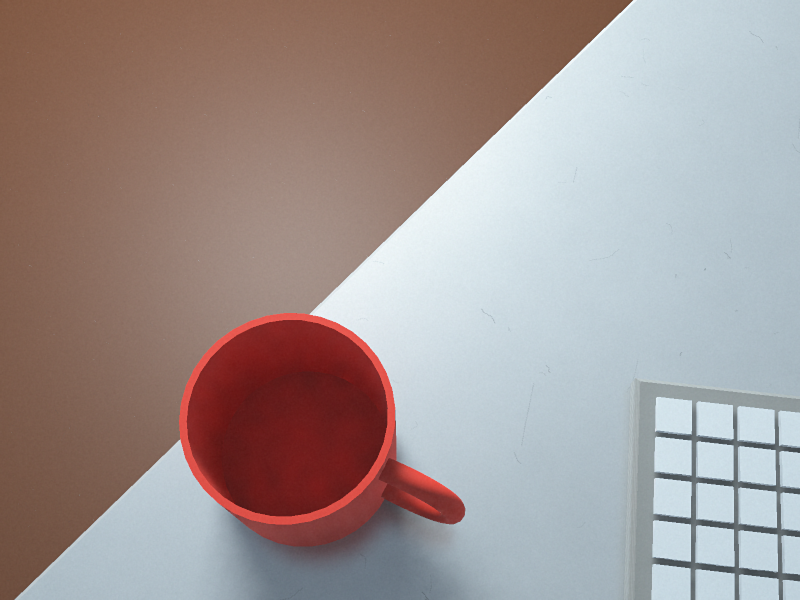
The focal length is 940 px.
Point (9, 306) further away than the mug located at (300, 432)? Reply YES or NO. YES
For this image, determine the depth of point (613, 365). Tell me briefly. Approximately 18 in.
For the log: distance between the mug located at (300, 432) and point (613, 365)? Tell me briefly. Roughly 6 in.
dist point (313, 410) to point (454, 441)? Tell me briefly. Close to 3 in.
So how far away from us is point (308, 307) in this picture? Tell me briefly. About 50 in from the camera.
